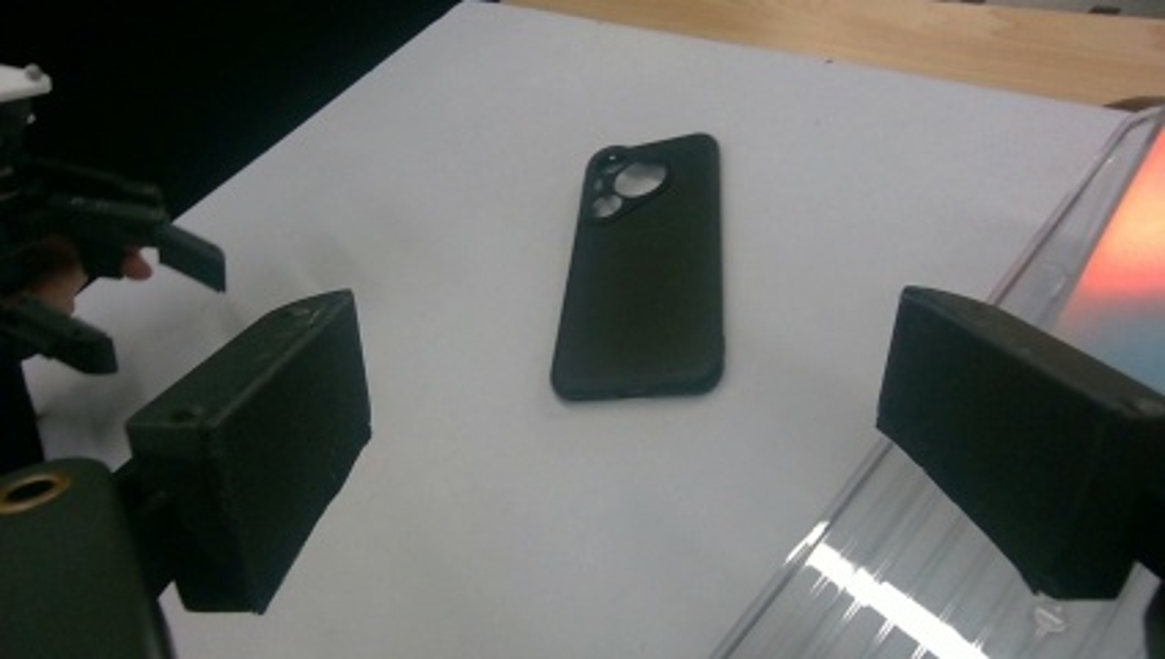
open gripper how much for the case at x=647, y=267?
7.6 centimetres.

Distance of the case at x=647, y=267 from the lens?
28.9 centimetres.

